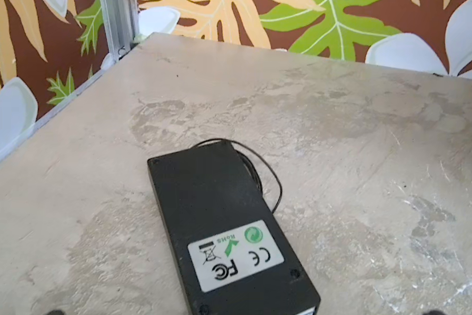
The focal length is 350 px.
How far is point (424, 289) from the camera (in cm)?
22.3
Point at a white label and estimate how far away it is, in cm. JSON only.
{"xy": [238, 255], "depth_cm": 20.7}
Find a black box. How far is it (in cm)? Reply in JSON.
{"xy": [217, 204], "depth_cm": 23.5}
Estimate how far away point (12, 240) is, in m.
0.239
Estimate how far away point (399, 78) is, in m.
0.447
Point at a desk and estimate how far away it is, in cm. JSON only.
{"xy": [425, 176], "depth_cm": 30.7}
